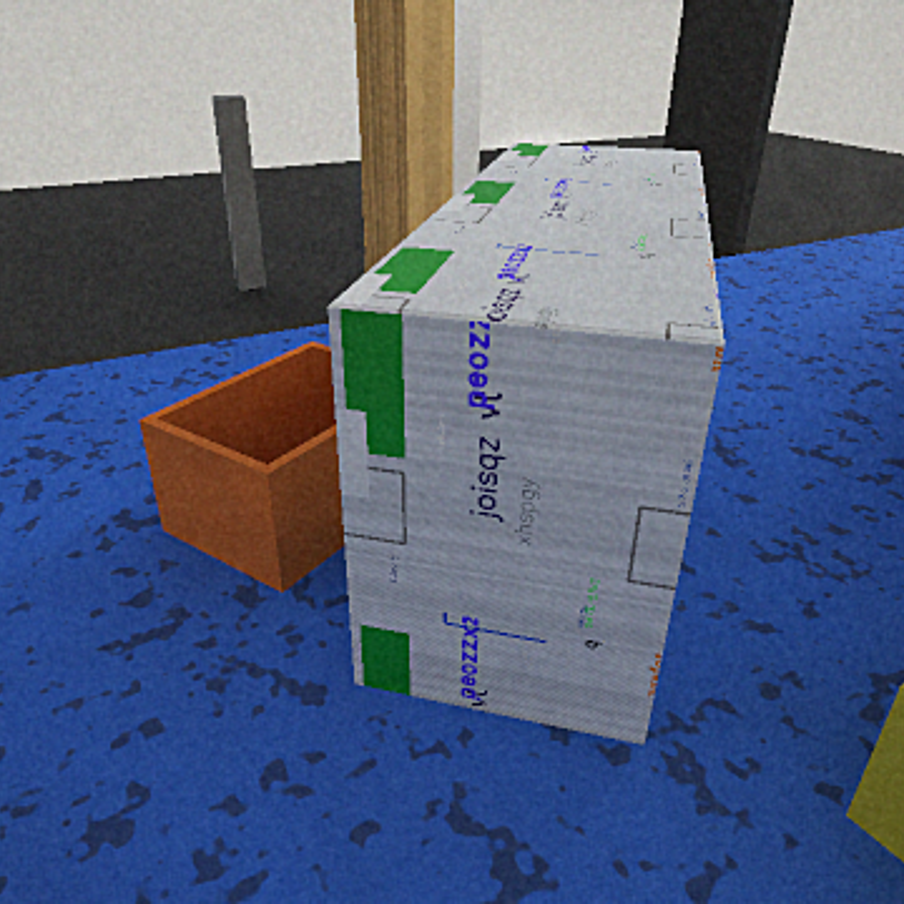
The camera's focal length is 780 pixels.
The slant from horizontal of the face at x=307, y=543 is 90 degrees.
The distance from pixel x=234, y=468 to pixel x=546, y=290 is 0.108m.
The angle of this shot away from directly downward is 60 degrees.
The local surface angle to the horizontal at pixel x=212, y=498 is 90 degrees.
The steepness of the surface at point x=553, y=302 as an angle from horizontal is 0 degrees.
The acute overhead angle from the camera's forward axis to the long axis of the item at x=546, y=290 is 14 degrees.
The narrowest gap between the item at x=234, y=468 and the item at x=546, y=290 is 0.007m.
